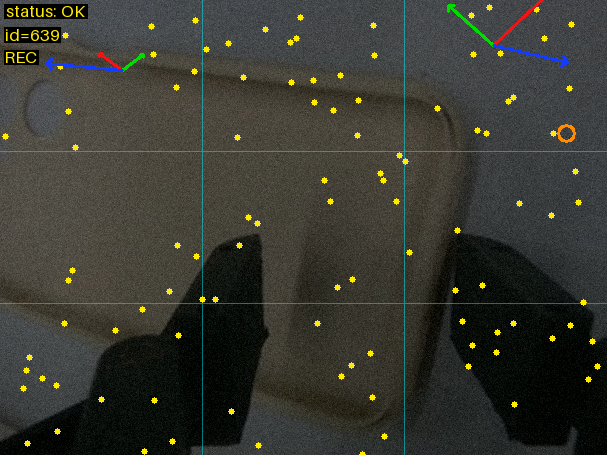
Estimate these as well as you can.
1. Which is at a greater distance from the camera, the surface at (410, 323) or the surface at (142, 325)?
The surface at (142, 325)
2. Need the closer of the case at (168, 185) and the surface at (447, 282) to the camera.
The surface at (447, 282)
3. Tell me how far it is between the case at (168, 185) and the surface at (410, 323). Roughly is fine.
75 millimeters
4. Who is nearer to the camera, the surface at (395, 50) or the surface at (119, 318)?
The surface at (395, 50)
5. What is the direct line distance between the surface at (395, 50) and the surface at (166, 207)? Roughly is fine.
74 millimeters
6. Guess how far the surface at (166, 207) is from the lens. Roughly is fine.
133 millimeters
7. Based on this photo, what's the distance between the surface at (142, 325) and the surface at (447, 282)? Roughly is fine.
88 millimeters
